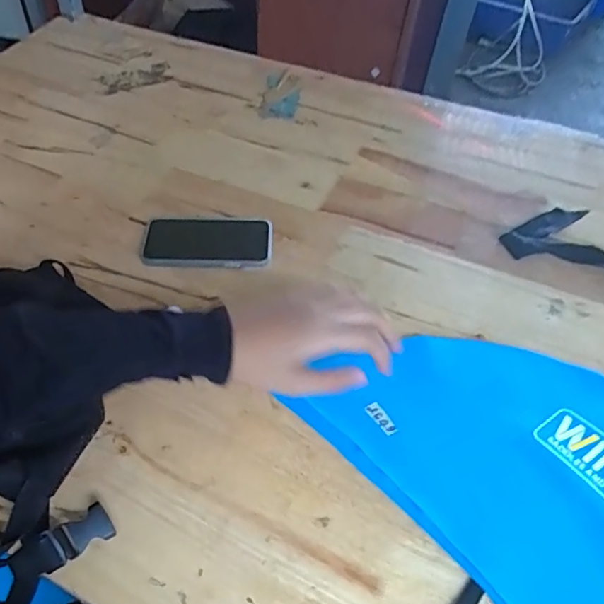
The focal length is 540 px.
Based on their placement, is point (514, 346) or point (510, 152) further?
point (510, 152)

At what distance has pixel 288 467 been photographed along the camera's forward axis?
17.82 inches

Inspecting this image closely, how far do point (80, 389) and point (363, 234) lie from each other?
14.80 inches

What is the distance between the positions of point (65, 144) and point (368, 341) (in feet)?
1.779

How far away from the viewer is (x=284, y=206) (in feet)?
2.213

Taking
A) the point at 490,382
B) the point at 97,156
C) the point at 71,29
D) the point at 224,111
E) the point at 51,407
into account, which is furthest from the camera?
the point at 71,29

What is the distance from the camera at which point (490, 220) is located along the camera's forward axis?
67.5cm

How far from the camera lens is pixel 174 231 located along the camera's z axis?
0.615m

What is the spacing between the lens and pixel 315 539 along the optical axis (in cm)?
41.3

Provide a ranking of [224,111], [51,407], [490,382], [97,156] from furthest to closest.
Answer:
[224,111], [97,156], [490,382], [51,407]

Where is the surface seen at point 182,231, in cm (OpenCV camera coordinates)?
(-14.0, -7.9, 61.7)

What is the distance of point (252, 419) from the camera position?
0.476 meters

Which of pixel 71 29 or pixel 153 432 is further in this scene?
pixel 71 29

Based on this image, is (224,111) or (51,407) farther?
(224,111)

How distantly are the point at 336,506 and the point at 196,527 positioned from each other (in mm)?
117

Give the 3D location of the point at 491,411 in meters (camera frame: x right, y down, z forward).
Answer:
(0.164, 0.098, 0.487)

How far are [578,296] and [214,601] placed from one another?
1.579ft

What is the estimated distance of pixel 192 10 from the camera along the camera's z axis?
190.0 centimetres

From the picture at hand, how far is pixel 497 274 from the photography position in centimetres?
62.7

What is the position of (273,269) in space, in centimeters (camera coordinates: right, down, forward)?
(-3.4, -3.3, 60.0)

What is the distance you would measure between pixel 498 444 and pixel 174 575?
29.3 cm

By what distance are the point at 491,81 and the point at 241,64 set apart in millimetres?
1949

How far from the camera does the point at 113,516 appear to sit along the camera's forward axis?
0.407 m
